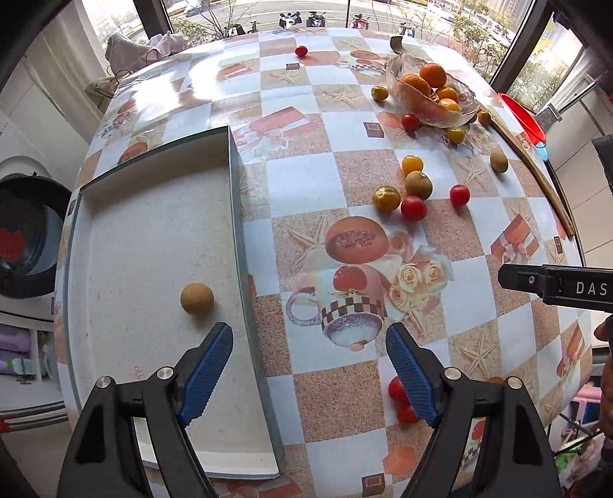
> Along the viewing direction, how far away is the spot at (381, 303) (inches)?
Around 6.9 inches.
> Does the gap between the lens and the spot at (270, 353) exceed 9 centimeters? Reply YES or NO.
YES.
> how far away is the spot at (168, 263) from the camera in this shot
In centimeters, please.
It's roughly 17.9 centimeters from the lens.
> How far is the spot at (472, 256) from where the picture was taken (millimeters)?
About 185 millimeters.
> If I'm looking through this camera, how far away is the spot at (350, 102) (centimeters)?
The camera is 23.4 centimeters from the spot at (350, 102).
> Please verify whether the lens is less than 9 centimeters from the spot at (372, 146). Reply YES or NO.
NO.
